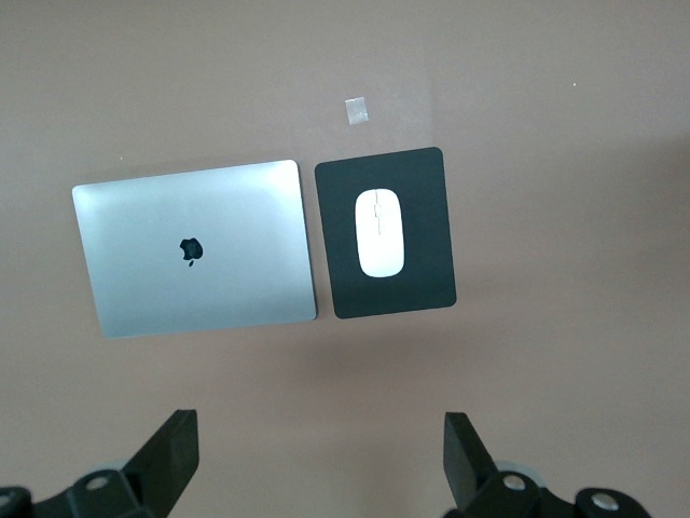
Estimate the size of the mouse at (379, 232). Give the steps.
Actual span ~ 11.6 cm
Opposite edges: (376, 188), (383, 277)
Apparent span = sqrt((383 - 376)**2 + (277 - 188)**2) = 89 px
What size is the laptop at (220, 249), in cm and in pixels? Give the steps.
Actual span ~ 30.5 cm
Opposite edges: (87, 266), (307, 239)
Apparent span = sqrt((307 - 87)**2 + (266 - 239)**2) = 222 px
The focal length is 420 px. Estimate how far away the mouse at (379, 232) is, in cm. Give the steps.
Depth = focal length * actual span / apparent span = 420 * 11.6 / 89 = 54.7 cm
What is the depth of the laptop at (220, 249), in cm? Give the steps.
Depth = focal length * actual span / apparent span = 420 * 30.5 / 222 = 57.7 cm
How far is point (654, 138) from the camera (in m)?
0.509
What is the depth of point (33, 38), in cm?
52.7
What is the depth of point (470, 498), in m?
0.115
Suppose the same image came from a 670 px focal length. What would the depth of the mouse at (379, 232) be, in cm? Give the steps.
Depth = focal length * actual span / apparent span = 670 * 11.6 / 89 = 87.3 cm
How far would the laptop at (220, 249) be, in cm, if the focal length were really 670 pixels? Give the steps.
Depth = focal length * actual span / apparent span = 670 * 30.5 / 222 = 92.0 cm
